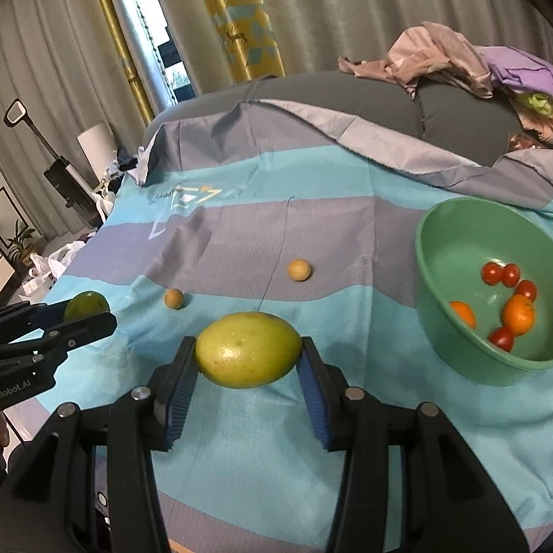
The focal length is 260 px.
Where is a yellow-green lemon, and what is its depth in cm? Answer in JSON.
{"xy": [248, 348], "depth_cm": 9.8}
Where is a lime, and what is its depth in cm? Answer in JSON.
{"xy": [86, 303], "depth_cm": 15.7}
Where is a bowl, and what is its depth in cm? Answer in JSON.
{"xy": [457, 239], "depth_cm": 23.4}
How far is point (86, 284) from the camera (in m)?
0.42
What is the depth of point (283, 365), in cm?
10.0
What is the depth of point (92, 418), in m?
0.06
